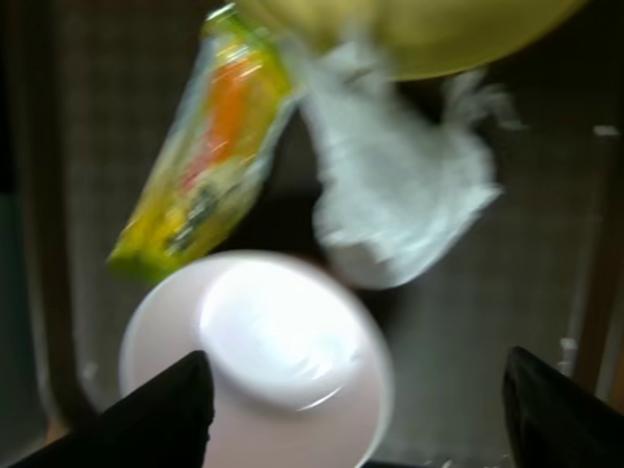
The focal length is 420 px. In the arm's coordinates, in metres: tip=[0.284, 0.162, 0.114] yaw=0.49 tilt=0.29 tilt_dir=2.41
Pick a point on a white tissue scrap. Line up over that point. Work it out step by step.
White tissue scrap: pixel (407, 169)
Going straight down, the gripper lands at: (373, 270)
Gap right in the image: about 0.015 m
Gap up in the image: about 0.047 m
Image right, in the arm's axes = (cos(yaw), sin(yaw)) = (cos(0.49), sin(0.49)) = (0.882, 0.471)
Image up, in the arm's axes = (-sin(yaw), cos(yaw)) = (-0.471, 0.882)
Move = gap right * image right + gap up * image up = 0.015 * (0.882, 0.471) + 0.047 * (-0.471, 0.882) = (-0.009, 0.049) m
Goal = tip + move = (0.284, 0.162) + (-0.009, 0.049) = (0.275, 0.211) m
Distance to move = sqrt((-0.009)^2 + 0.049^2) = 0.050 m
Lined up already (within 0.02 m)? 0.050 >= 0.02, so no
